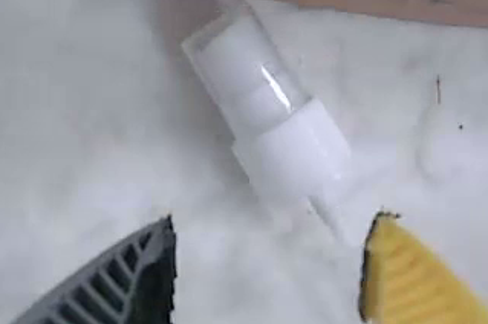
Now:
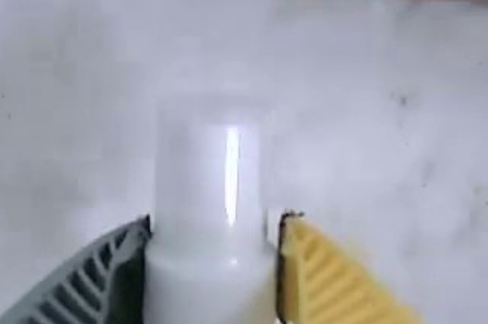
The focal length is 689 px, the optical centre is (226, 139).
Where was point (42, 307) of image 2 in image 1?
on the gripper
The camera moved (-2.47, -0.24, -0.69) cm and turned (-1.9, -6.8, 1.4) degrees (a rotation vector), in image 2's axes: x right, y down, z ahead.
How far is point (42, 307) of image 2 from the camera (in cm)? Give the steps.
In image 1: it moves with the camera, so can't triangulate
Depth ≈ 10.6 cm
